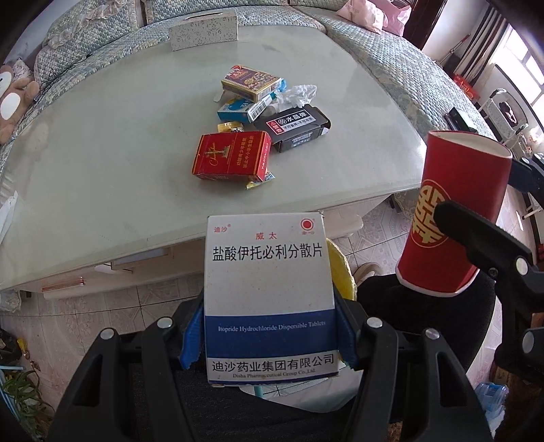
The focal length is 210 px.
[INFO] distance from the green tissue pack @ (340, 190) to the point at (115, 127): Not found.
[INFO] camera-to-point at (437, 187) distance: 7.2 cm.
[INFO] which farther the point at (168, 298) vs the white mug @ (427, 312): No white mug in this image.
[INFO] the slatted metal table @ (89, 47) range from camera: No slatted metal table in view.
